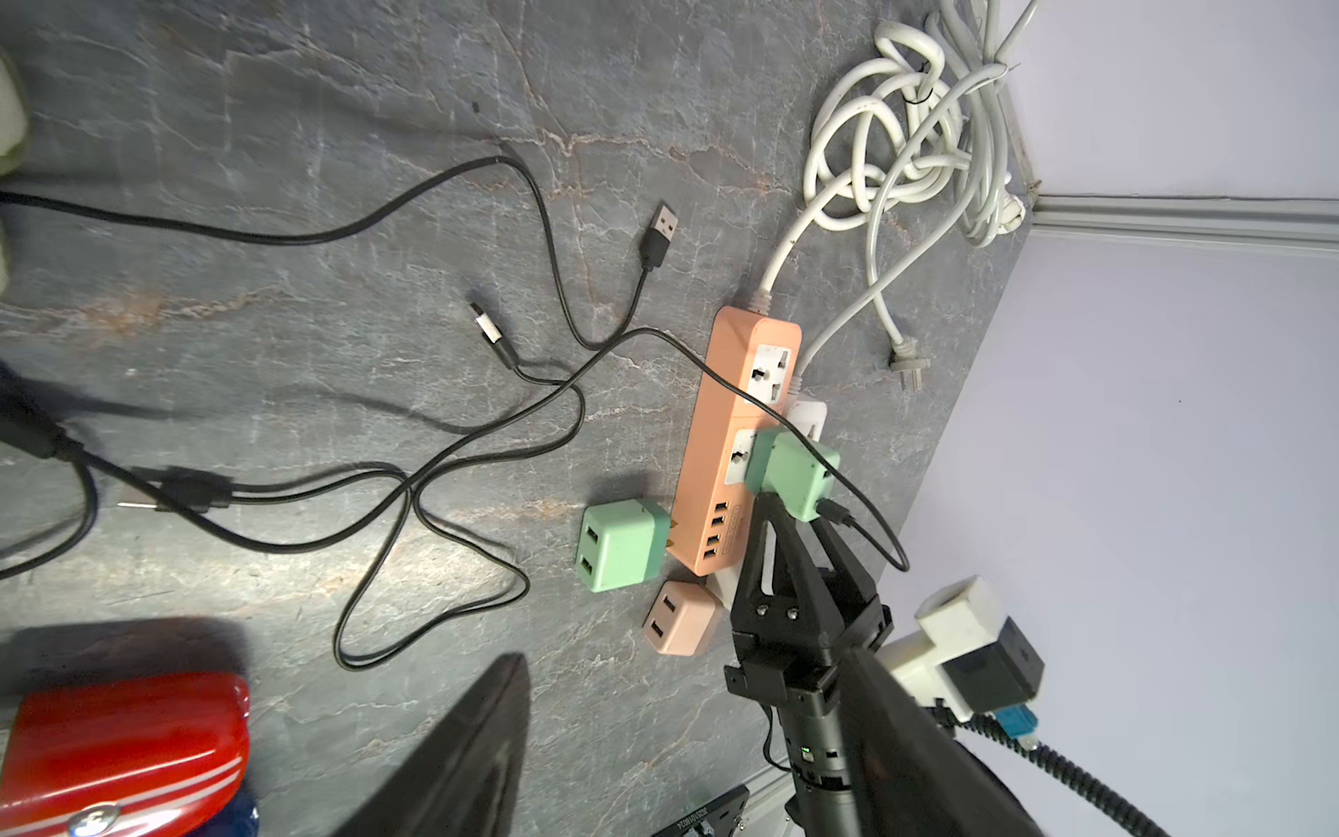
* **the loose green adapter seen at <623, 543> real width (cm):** 5.2
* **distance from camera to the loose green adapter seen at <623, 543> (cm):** 25.7
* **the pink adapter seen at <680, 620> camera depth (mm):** 316
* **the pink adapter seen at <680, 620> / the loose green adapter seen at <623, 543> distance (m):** 0.092
